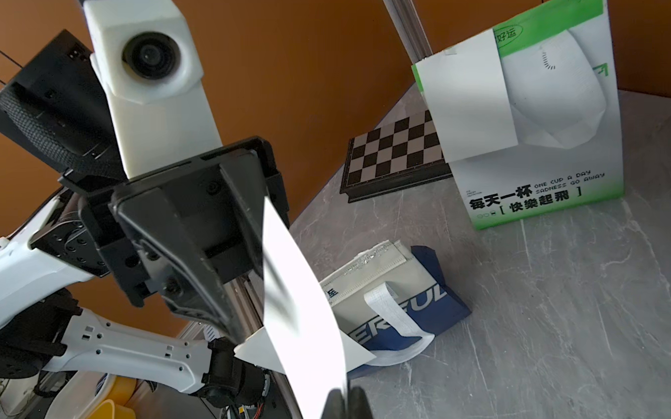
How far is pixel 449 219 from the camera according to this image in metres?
0.589

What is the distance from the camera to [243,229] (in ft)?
0.600

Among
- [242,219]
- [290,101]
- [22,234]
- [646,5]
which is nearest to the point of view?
[242,219]

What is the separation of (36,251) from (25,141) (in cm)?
9.8

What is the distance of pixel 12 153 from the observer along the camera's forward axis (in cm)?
57.6

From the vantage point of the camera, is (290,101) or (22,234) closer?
(22,234)

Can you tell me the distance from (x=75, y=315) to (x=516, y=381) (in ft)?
1.862

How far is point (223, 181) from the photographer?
0.584ft

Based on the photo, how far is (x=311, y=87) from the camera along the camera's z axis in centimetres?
78.4

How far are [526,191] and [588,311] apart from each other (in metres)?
0.162

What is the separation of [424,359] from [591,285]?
0.787ft

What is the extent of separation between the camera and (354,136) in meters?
0.896

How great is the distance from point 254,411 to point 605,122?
668mm

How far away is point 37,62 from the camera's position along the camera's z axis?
0.615ft

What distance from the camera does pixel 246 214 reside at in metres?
0.158

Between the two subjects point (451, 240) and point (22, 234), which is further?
point (451, 240)

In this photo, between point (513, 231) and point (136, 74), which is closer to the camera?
point (136, 74)

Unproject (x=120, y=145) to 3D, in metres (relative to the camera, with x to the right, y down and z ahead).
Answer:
(-0.107, -0.030, 0.171)

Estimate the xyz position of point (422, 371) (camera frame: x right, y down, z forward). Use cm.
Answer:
(12.8, 22.2, 48.4)

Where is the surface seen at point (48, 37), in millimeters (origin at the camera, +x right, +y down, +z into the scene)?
(-449, -252, 545)

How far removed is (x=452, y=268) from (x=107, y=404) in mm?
819

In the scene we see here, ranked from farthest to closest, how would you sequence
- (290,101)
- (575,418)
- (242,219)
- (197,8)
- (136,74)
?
(290,101)
(197,8)
(575,418)
(242,219)
(136,74)

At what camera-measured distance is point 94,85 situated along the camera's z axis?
0.667ft
